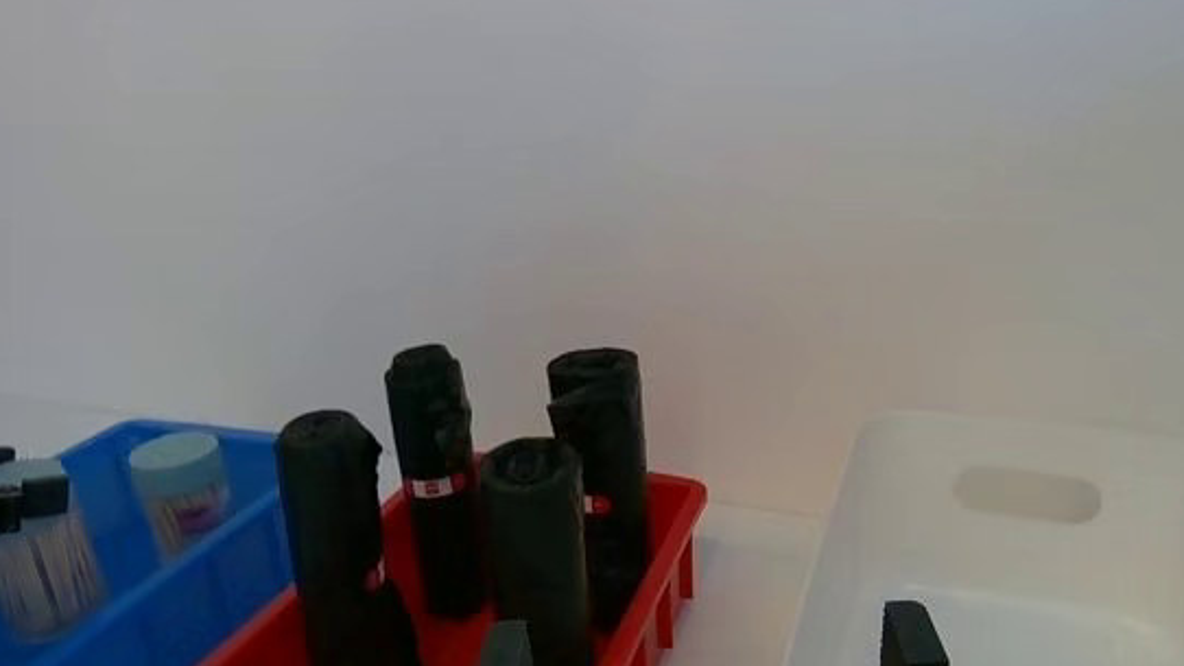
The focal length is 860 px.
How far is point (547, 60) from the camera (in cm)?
54.3
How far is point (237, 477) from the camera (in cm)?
56.9
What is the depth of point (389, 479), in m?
0.649
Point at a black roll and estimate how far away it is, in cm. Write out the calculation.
Position in the image: (363, 647)
Edges: (295, 581), (383, 565)
Span in the image = √((383 − 295)² + (581 − 565)²) = 89 px
True span ≈ 3.8 cm
Depth = focal length × true span ÷ span in the image = 860 × 3.8 ÷ 89 = 36.7 cm
